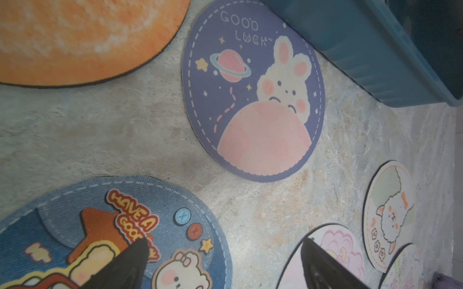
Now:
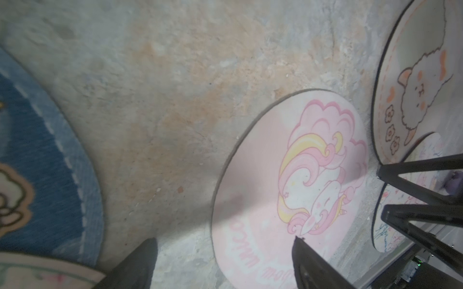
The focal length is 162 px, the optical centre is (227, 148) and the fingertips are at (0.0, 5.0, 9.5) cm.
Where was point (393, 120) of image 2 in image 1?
[378, 237]
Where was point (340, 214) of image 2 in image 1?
out of view
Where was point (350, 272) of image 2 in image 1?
out of view
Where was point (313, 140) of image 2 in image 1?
[329, 253]
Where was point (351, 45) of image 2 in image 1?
[346, 198]
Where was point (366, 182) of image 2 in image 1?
[366, 281]
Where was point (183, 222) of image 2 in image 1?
out of view
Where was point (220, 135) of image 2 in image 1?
[281, 252]
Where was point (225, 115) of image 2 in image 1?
[285, 241]
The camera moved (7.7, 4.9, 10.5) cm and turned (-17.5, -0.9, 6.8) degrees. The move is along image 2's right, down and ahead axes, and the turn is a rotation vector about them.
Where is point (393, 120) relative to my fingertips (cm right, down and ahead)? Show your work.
Same point in image 1: (378, 237)
Lens distortion: small, but non-square pixels can throw off triangulation
Depth ≈ 17.4 cm
Right of the camera ≈ 18.0 cm
Down from the camera ≈ -2.9 cm
Offset = (right, down, depth) - fingertips = (18.0, -2.9, 17.4) - (0.0, 5.0, 9.5) = (18.0, -7.9, 7.9) cm
Between the fingers? no
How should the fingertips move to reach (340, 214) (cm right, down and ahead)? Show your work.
Same point in image 1: out of view, so can't triangulate
Depth ≈ 17.3 cm
Right of the camera ≈ 12.2 cm
Down from the camera ≈ 6.7 cm
Offset = (right, down, depth) - fingertips = (12.2, 6.7, 17.3) - (0.0, 5.0, 9.5) = (12.2, 1.7, 7.8) cm
Between the fingers? no
